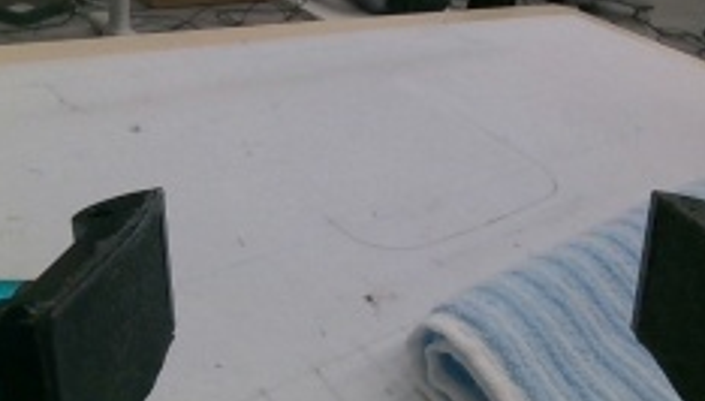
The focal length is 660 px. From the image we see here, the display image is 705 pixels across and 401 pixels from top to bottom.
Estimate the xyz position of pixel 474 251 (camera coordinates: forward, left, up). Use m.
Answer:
(0.287, -0.053, -0.022)

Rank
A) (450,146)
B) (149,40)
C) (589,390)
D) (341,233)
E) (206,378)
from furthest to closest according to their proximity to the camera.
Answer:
(149,40), (450,146), (341,233), (589,390), (206,378)

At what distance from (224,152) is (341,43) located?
7.59 inches

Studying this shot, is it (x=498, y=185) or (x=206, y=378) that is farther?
(x=498, y=185)

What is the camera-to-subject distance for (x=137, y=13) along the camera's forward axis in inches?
87.96

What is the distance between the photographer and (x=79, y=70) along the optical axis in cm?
36.8

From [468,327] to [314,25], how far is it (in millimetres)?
350

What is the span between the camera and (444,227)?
0.30 m

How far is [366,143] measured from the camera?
0.35 metres

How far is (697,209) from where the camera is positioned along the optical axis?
9.2 centimetres

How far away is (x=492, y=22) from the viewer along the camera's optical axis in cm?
60.6

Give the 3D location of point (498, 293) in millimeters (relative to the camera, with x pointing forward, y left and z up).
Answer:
(231, -51, -33)

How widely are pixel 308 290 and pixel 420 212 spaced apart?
3.25 inches

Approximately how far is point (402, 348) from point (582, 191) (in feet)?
0.57

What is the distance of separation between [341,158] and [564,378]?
161mm

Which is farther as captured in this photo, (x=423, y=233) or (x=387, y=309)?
(x=423, y=233)

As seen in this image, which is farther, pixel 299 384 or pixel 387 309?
pixel 387 309

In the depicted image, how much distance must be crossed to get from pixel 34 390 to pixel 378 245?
0.714 ft

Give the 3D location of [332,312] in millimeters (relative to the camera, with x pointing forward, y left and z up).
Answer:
(237, 7, -40)

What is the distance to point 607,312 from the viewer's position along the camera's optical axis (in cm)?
25.1

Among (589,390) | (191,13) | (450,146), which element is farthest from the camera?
(191,13)

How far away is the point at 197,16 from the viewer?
2296mm

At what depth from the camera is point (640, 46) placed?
628 millimetres
